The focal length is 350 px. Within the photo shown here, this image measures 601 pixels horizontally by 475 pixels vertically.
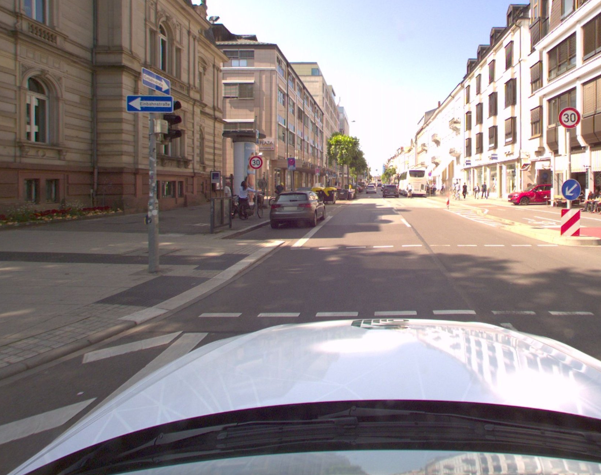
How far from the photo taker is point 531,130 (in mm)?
24058

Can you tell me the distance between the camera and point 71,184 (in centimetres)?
1714

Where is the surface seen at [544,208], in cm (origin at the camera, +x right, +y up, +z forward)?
(1527, 158, 1958)

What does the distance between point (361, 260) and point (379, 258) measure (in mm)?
469

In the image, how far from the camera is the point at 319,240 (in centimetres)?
1044

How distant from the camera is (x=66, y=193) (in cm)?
1695

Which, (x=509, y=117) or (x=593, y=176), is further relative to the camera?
(x=509, y=117)

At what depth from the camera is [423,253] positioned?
25.1 ft

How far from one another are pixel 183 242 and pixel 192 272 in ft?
12.3

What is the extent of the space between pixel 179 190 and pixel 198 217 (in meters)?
6.91

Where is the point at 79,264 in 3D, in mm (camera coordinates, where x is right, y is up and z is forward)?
(-4030, -411, 7901)

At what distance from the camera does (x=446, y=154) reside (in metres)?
52.6

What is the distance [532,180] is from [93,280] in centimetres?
2863

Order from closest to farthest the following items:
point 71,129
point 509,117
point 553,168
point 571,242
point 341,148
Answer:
1. point 571,242
2. point 71,129
3. point 553,168
4. point 509,117
5. point 341,148

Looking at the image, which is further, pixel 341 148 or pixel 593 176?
pixel 341 148

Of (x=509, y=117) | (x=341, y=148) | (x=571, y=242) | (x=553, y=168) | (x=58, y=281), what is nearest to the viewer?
(x=58, y=281)

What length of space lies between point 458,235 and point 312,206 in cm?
571

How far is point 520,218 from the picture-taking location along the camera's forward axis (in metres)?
14.3

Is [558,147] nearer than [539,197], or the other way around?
[558,147]

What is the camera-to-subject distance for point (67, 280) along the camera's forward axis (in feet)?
22.1

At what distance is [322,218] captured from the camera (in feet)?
54.2

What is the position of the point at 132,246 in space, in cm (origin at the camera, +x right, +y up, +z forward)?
(-392, -14, 980)

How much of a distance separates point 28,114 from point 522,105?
96.9 feet
